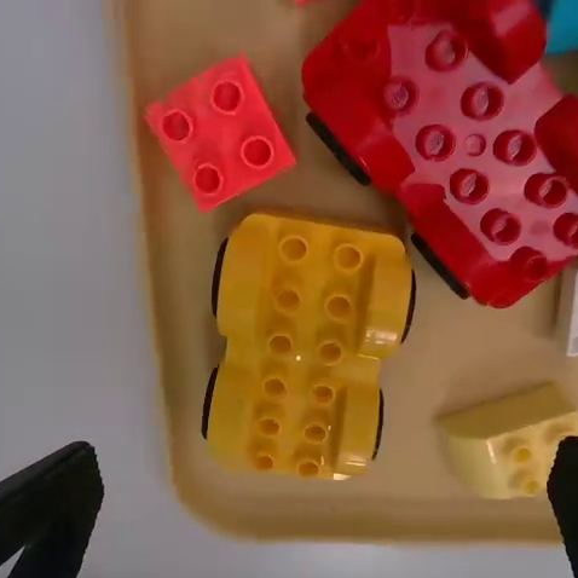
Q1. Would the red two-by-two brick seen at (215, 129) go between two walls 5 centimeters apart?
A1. yes

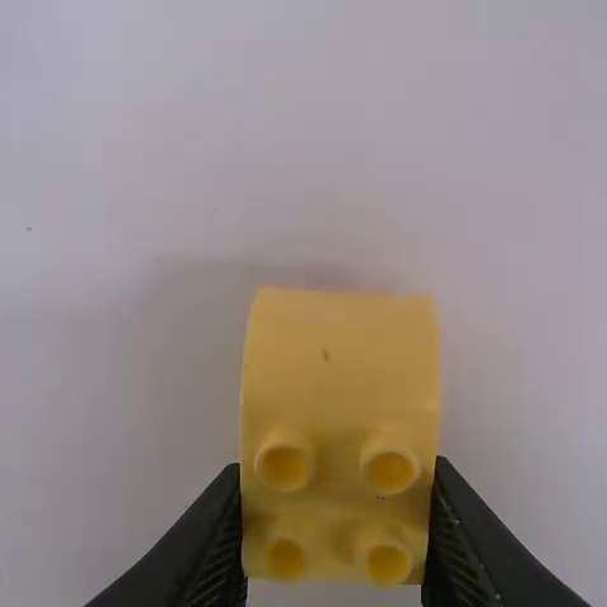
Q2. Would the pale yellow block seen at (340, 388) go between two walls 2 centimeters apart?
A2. no

